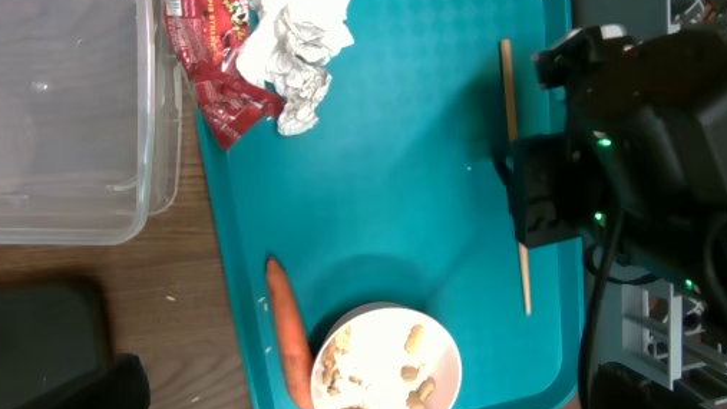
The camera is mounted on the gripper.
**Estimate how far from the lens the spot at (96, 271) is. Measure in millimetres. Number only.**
361

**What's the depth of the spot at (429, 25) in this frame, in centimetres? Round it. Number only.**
37

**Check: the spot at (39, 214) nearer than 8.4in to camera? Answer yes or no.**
no

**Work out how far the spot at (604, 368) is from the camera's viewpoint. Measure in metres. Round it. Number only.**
0.09

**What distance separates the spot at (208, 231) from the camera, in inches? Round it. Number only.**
15

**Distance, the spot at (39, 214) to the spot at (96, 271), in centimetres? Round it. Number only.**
6

